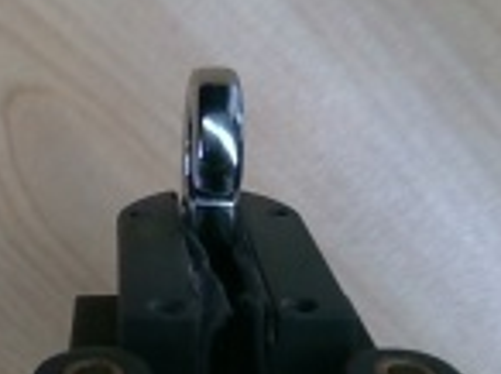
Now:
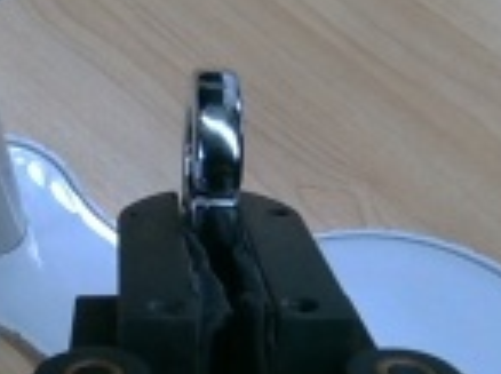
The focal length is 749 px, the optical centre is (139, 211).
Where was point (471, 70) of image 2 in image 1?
out of view
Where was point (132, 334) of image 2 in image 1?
on the gripper
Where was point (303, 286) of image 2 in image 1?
on the gripper
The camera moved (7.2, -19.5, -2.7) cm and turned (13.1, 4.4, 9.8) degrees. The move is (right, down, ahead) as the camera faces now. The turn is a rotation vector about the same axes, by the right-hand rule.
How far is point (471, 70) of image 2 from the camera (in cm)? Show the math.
Same point in image 1: out of view, so can't triangulate
Estimated depth ≈ 26.9 cm
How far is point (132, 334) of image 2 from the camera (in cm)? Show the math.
Same point in image 1: it moves with the camera, so can't triangulate
Estimated depth ≈ 7.9 cm
